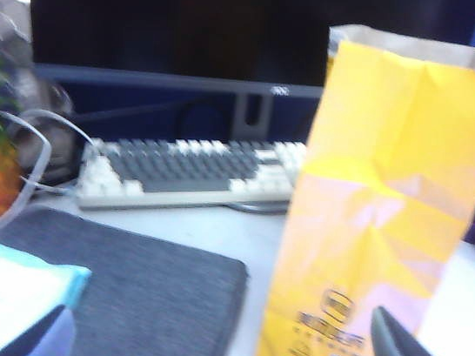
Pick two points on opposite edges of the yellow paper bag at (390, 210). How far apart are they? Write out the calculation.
Real span ≈ 9.5 cm
Endpoints: (295, 187), (466, 229)
Span in the image = √((466 − 295)² + (229 − 187)²) = 176 px
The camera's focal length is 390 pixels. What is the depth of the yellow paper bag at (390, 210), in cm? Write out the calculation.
Depth = focal length × real span ÷ span in the image = 390 × 9.5 ÷ 176 = 21.1 cm
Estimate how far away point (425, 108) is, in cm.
20.9
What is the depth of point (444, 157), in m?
0.209
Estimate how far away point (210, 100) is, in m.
0.680
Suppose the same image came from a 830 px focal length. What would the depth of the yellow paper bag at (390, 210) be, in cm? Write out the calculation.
Depth = focal length × real span ÷ span in the image = 830 × 9.5 ÷ 176 = 44.8 cm
